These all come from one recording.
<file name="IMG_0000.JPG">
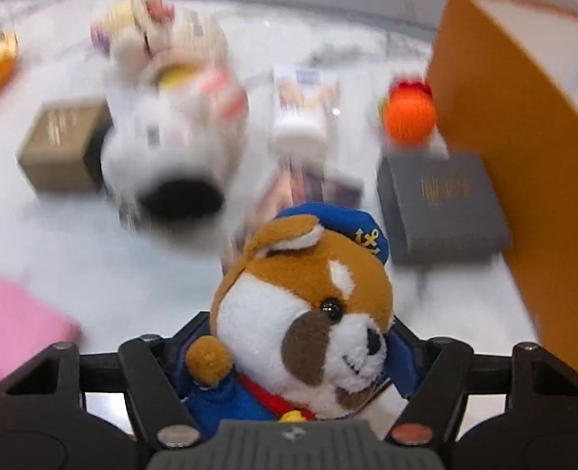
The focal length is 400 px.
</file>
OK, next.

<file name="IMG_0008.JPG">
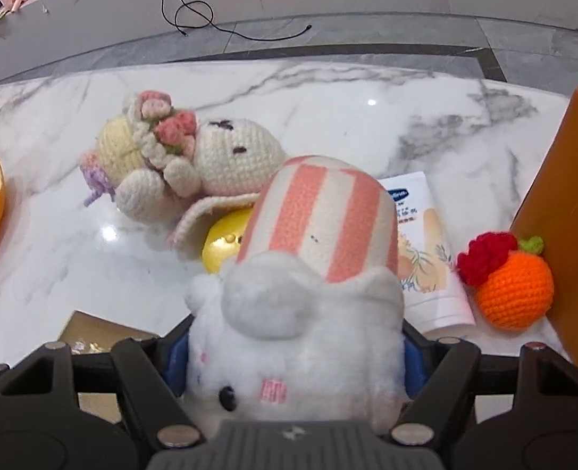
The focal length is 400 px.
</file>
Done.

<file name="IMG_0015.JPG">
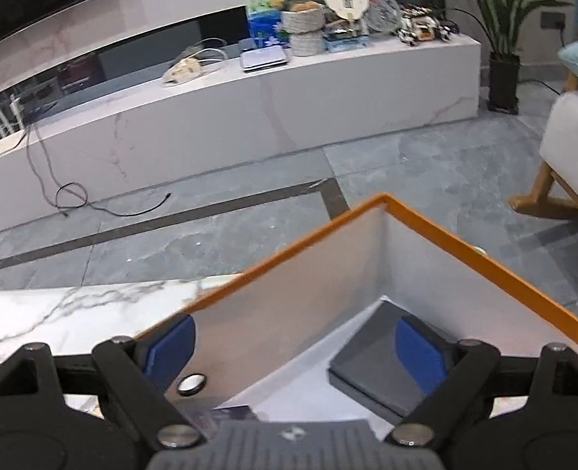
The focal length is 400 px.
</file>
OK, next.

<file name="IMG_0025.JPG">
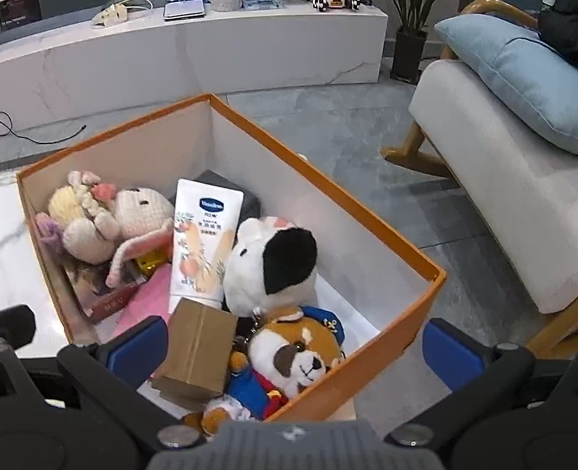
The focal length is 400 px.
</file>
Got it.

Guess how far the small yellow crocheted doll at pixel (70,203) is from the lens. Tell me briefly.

Around 0.300 meters.

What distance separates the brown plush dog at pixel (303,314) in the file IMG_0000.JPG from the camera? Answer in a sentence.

I'd estimate 0.106 meters.

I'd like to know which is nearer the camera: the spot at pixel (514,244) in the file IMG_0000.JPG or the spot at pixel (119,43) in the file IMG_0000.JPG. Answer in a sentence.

The spot at pixel (514,244) in the file IMG_0000.JPG is closer.

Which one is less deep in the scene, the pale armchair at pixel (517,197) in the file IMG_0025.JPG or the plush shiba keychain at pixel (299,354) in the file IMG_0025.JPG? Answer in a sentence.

The plush shiba keychain is nearer the lens.

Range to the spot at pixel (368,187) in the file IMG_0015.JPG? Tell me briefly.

1.132 meters, roughly.

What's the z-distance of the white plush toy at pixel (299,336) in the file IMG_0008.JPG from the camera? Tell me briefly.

Around 0.092 meters.

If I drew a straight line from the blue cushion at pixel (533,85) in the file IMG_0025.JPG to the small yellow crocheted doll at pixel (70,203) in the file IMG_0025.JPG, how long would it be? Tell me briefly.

Approximately 0.607 meters.

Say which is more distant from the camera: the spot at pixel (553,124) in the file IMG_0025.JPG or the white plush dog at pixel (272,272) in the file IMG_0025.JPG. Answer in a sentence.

The spot at pixel (553,124) in the file IMG_0025.JPG is further away.

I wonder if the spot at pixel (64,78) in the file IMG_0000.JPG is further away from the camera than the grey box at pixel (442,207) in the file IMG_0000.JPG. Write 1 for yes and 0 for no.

1

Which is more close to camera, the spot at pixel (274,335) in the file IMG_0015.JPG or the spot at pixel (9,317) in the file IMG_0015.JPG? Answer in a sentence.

It looks like the spot at pixel (274,335) in the file IMG_0015.JPG is nearer.

